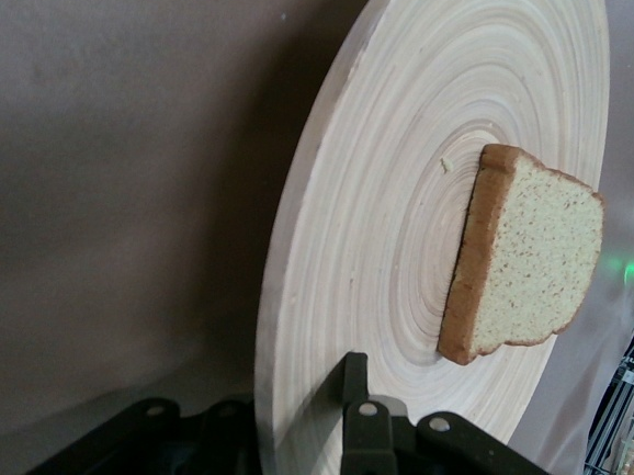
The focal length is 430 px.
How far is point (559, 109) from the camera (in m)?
0.249
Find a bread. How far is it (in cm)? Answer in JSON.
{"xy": [532, 234], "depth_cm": 24.1}
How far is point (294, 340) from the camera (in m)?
0.111
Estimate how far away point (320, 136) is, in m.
0.098
